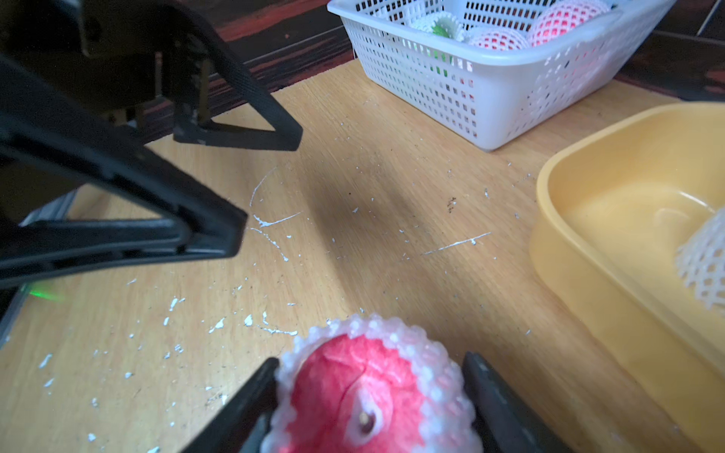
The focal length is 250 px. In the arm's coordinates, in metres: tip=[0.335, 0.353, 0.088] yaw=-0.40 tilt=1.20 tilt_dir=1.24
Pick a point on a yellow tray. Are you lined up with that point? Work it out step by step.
Yellow tray: at (630, 189)
Going straight down, the gripper lands at: (368, 368)
Offset right in the picture ≈ 0.201 m
Offset up in the picture ≈ 0.131 m
Picture right, in the arm's axes = (cos(yaw), sin(yaw)) = (cos(-0.40), sin(-0.40)) = (0.921, -0.389)
Picture up, in the arm's axes = (-sin(yaw), cos(yaw)) = (0.389, 0.921)
Move = offset right · picture right + offset up · picture up = 0.201 · (0.921, -0.389) + 0.131 · (0.389, 0.921) = (0.236, 0.042) m
New position = tip + move = (0.335, 0.353) + (0.236, 0.042) = (0.571, 0.395) m
Distance to move = √(0.236² + 0.042²) = 0.240 m
Lined up (within 0.02 m)? 0.240 ≥ 0.02, so no
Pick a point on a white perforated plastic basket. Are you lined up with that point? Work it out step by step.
White perforated plastic basket: at (489, 93)
Going straight down, the gripper lands at: (368, 368)
Offset right in the picture ≈ 0.102 m
Offset up in the picture ≈ 0.194 m
Picture right, in the arm's axes = (cos(yaw), sin(yaw)) = (cos(-0.40), sin(-0.40)) = (0.921, -0.389)
Picture up, in the arm's axes = (-sin(yaw), cos(yaw)) = (0.389, 0.921)
Move = offset right · picture right + offset up · picture up = 0.102 · (0.921, -0.389) + 0.194 · (0.389, 0.921) = (0.169, 0.139) m
New position = tip + move = (0.335, 0.353) + (0.169, 0.139) = (0.504, 0.492) m
Distance to move = √(0.169² + 0.139²) = 0.219 m
Lined up (within 0.02 m)? 0.219 ≥ 0.02, so no
